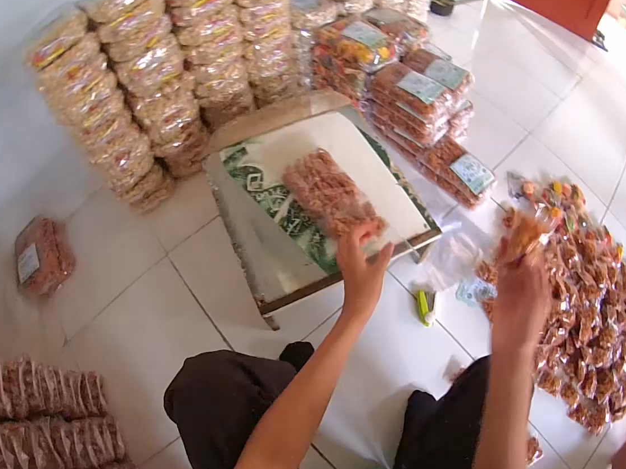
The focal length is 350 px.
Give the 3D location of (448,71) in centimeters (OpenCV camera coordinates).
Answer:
(36.7, -45.2, 81.6)

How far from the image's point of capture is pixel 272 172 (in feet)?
2.422

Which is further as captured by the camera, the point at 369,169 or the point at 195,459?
the point at 369,169

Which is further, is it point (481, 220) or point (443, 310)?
point (481, 220)

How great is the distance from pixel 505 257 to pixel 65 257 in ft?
3.504

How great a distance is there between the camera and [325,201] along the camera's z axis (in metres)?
0.663

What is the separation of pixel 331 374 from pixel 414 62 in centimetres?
88.2

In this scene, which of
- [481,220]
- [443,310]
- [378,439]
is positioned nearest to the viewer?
[378,439]

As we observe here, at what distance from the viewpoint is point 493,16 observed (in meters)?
1.555

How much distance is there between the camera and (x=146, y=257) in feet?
2.832

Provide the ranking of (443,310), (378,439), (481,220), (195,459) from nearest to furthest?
1. (195,459)
2. (378,439)
3. (443,310)
4. (481,220)

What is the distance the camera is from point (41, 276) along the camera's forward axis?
2.535 ft

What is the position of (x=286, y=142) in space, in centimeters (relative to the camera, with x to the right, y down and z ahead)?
(-5.9, -20.8, 76.1)

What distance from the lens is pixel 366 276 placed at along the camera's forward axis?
1.418ft

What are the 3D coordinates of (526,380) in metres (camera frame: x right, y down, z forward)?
(0.217, 0.144, 0.278)

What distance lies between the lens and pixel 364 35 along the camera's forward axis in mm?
812

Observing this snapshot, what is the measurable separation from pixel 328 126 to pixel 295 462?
2.266 feet

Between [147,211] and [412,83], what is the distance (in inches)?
31.06

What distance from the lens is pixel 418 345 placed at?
71.9 cm

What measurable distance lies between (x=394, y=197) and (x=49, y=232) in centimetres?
98.2

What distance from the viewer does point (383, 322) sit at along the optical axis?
0.753m

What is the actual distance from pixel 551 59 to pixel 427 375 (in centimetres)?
168.6

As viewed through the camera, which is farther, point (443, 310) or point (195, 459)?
point (443, 310)
